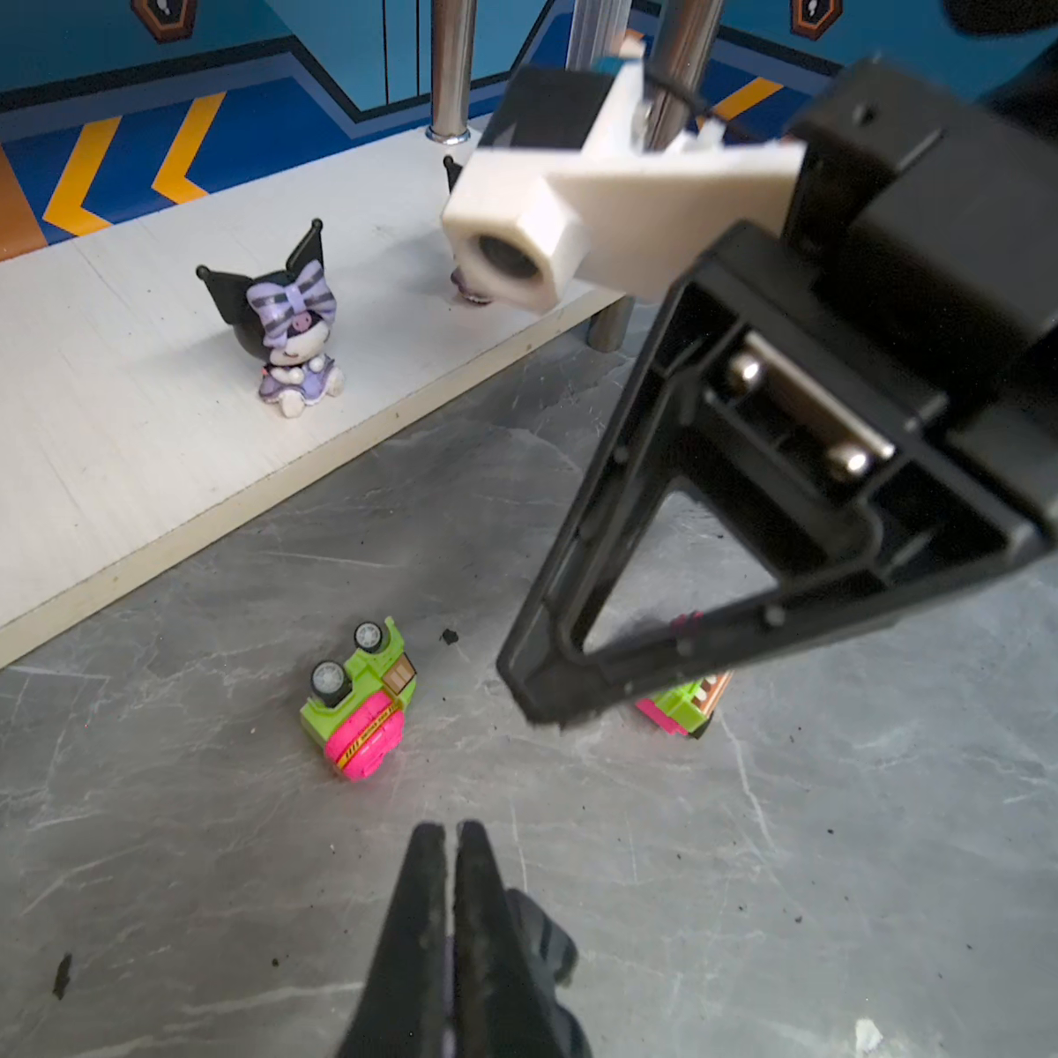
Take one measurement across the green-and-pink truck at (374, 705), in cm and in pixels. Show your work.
Actual size ≈ 3.6 cm
Edge pixels: (331, 660), (402, 734)
Size in the image = sqrt((402 - 331)^2 + (734 - 660)^2) = 103 px
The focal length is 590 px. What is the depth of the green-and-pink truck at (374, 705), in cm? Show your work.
Depth = focal length * actual size / size in the image = 590 * 3.6 / 103 = 20.6 cm
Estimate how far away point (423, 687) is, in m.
0.247
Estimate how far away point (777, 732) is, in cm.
24.4
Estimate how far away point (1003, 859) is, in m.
0.220
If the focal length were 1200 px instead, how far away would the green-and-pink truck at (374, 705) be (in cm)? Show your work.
Depth = focal length * actual size / size in the image = 1200 * 3.6 / 103 = 41.9 cm
